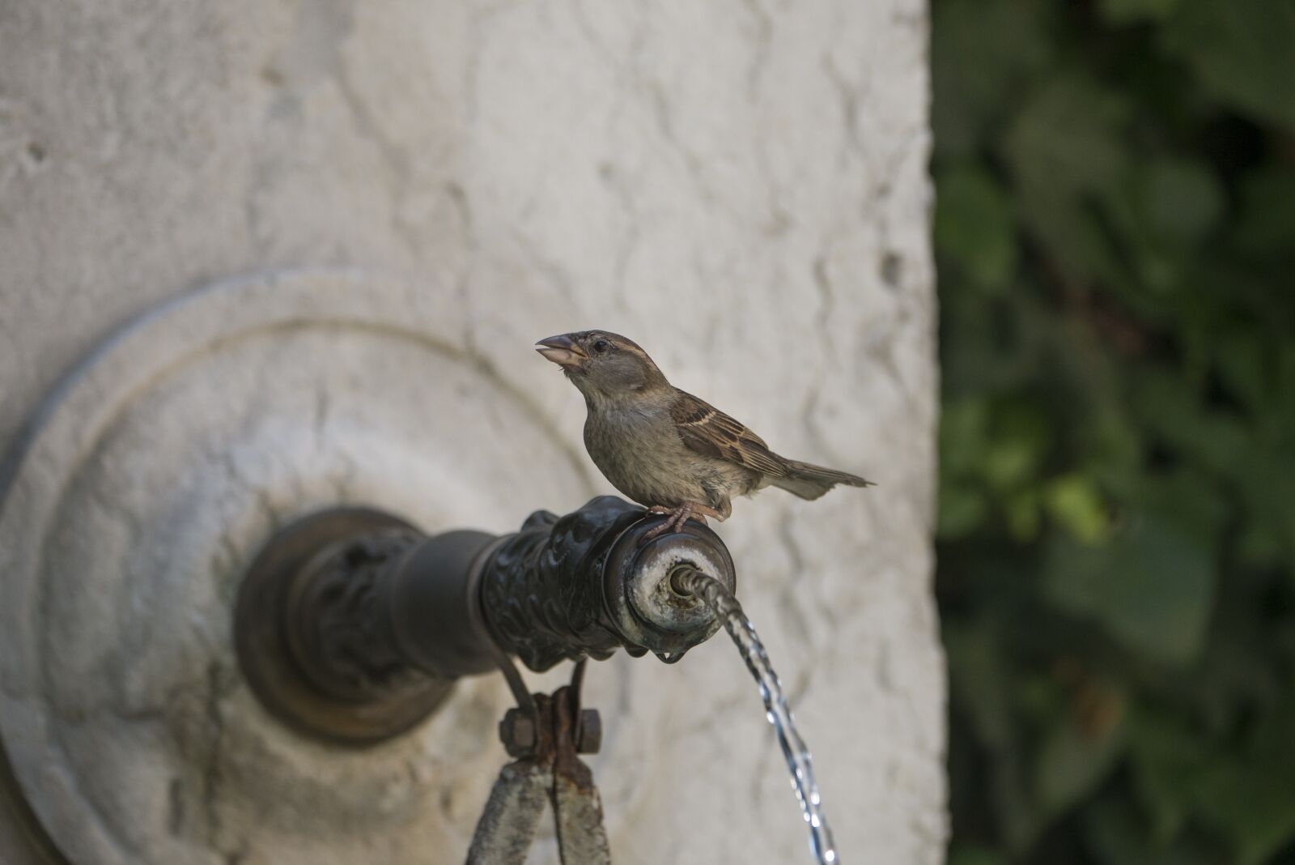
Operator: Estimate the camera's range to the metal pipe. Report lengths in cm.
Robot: Approximately 82.2 cm
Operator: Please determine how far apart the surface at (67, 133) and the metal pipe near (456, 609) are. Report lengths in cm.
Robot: Approximately 29.0 cm
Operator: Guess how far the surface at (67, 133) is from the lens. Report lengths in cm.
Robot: Approximately 91.1 cm
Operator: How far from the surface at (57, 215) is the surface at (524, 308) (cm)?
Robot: Approximately 23.3 cm
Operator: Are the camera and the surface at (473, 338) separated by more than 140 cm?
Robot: No
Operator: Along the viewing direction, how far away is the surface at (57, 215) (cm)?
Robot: Approximately 90.8 cm
